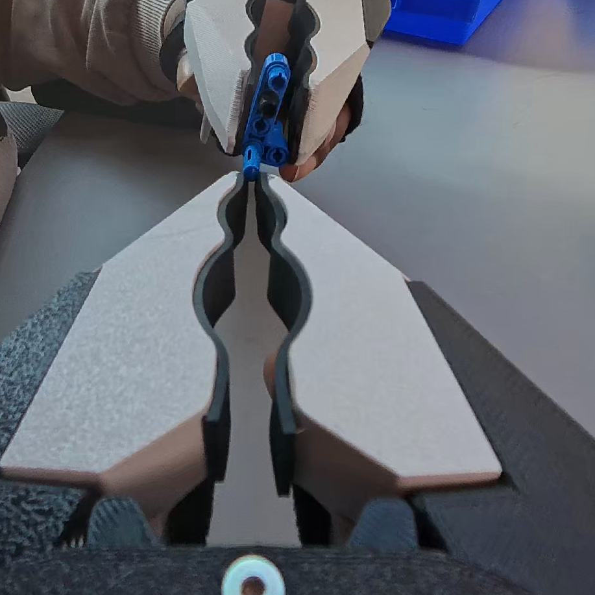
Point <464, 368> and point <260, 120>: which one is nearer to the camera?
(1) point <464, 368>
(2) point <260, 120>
(1)

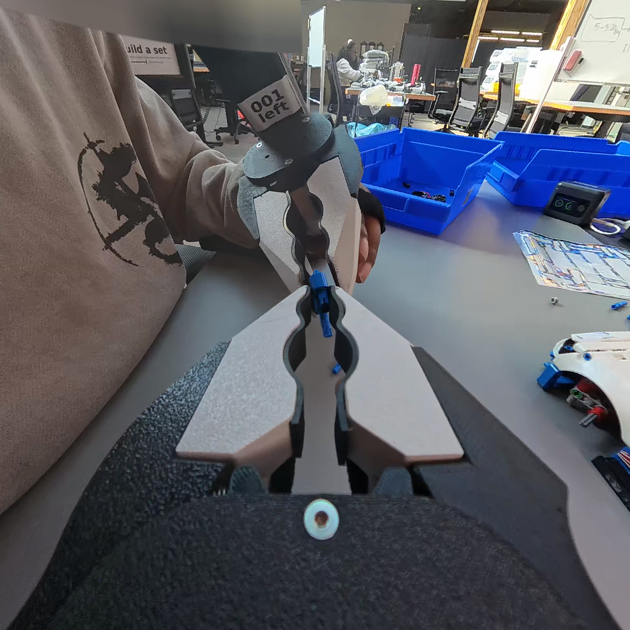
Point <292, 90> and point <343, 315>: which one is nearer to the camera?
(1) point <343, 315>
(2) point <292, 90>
(1)

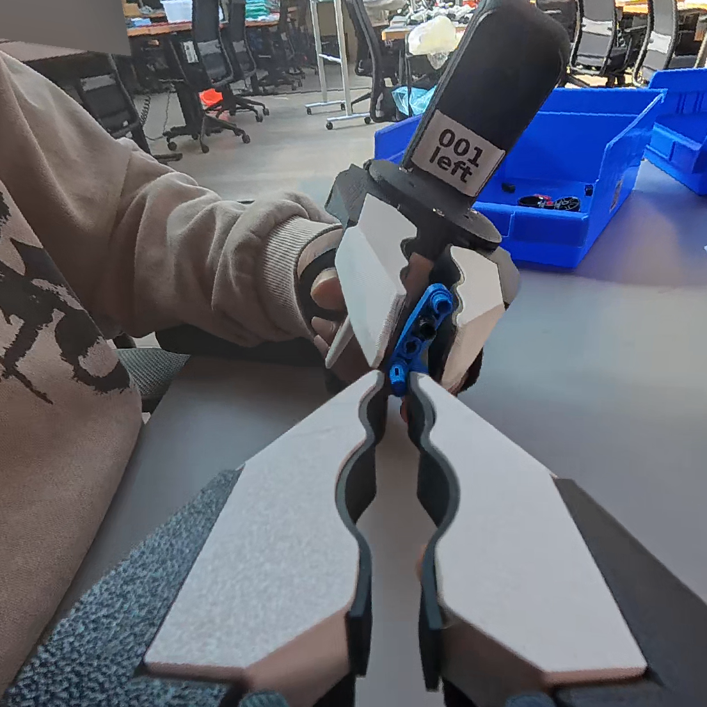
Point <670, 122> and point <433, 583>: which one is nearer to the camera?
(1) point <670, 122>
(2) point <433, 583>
(2)

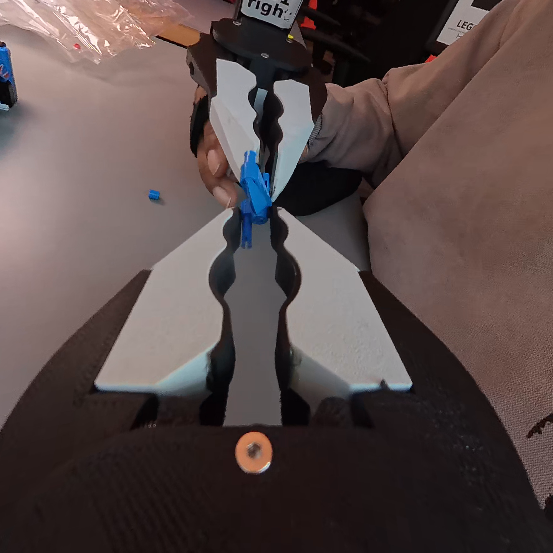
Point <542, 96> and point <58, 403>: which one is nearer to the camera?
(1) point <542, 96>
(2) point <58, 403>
(2)

